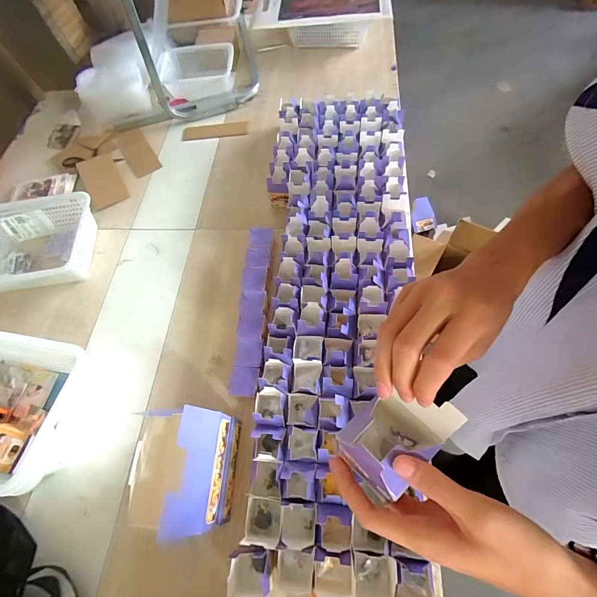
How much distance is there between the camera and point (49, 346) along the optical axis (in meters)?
0.687

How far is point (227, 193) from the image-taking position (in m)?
1.006

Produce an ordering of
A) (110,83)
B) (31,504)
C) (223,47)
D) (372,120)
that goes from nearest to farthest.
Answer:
(31,504) → (372,120) → (110,83) → (223,47)

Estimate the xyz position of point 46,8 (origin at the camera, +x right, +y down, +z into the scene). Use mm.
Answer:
(-855, -983, 1134)

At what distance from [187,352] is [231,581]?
444mm

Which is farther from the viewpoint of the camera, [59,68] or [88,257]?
[59,68]

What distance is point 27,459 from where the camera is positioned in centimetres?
58.4

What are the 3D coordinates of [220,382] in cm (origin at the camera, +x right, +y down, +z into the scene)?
(-17.6, 18.8, 75.2)

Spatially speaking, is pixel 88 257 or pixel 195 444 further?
pixel 88 257

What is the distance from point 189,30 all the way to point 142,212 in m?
0.830

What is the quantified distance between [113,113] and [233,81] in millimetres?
451

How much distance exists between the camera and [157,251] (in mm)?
957

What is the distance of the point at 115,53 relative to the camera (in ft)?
3.970

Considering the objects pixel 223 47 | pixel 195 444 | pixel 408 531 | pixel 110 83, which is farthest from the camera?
pixel 223 47

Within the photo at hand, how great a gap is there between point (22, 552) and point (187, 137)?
1.175 metres

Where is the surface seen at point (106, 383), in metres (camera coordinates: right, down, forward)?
(-0.407, 0.180, 0.708)

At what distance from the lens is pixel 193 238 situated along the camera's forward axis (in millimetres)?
968

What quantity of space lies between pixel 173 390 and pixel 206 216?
0.513 metres

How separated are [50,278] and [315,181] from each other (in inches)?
29.43

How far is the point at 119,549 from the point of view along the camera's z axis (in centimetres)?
65.0

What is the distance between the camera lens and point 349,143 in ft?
3.148

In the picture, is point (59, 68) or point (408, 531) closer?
point (408, 531)

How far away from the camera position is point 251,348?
0.715m
